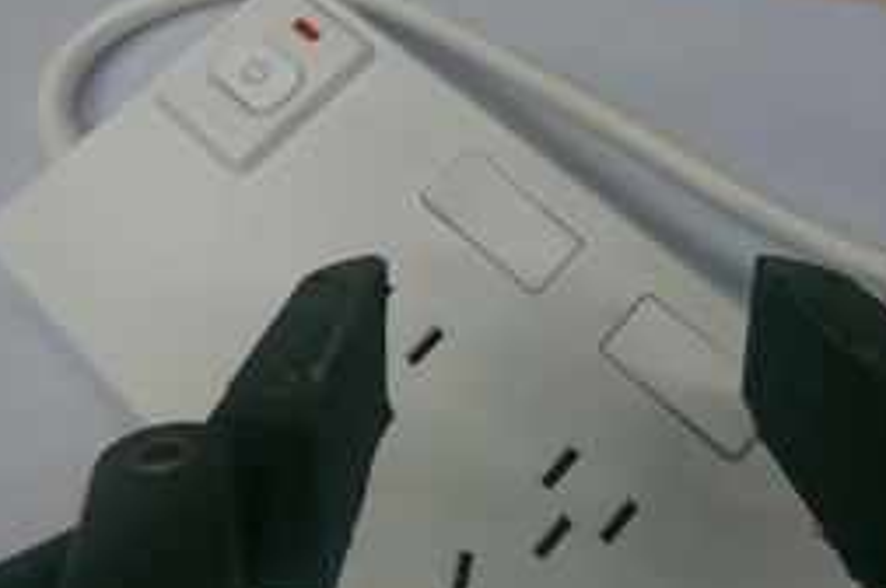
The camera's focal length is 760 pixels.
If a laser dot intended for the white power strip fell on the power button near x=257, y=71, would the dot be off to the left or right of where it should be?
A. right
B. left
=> B
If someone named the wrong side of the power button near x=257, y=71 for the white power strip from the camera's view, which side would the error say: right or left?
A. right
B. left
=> B
